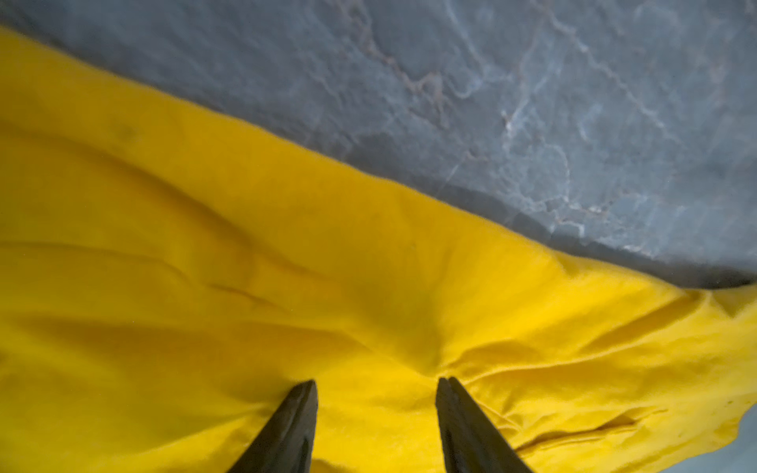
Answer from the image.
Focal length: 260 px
Robot, how far up or down in your own frame do you need to shift to line up with the yellow t-shirt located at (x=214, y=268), in cm?
up 4.9
Give the lateral move that would center the gripper on the yellow t-shirt. (in cm)
left 4.4
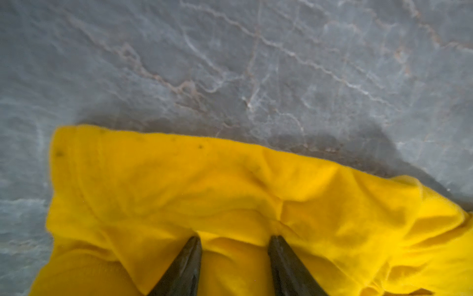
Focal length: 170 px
Robot, how far up or down in your own frame do you need to shift to line up with the yellow t-shirt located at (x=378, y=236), in cm?
up 0.6
Give the lateral move that would center the gripper on the yellow t-shirt. (in cm)
right 7.9
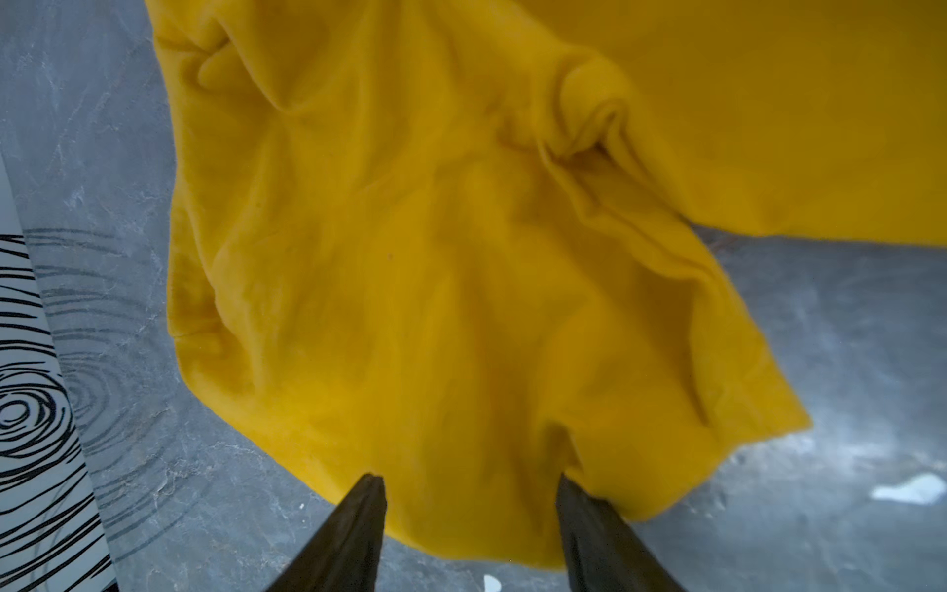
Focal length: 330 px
Robot, how far up or down in your own frame do you need to shift to line up with the yellow t-shirt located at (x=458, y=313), in cm?
up 3.8
Give the lateral move that would center the gripper on the yellow t-shirt. (in cm)
left 0.4
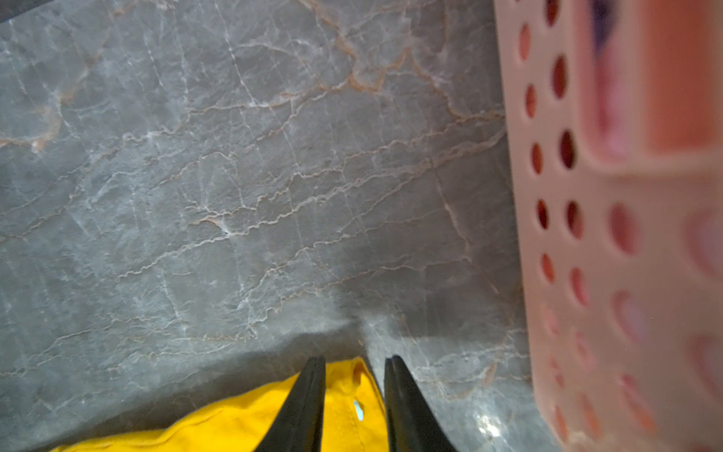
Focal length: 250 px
Robot, how far up or down in your own frame do you need to shift to line up with the yellow t-shirt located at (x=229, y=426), in cm?
down 4.8
Give the lateral move that would center the gripper on the yellow t-shirt. (in cm)
left 6.1
